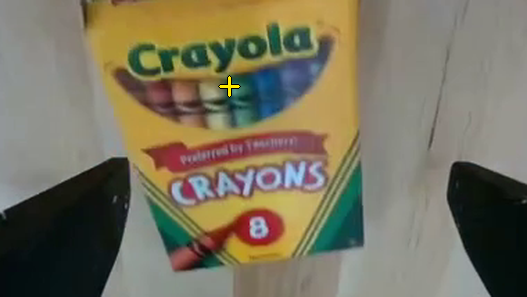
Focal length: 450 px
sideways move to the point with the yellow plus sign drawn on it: 16 mm to the left
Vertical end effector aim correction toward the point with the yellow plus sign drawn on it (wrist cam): up
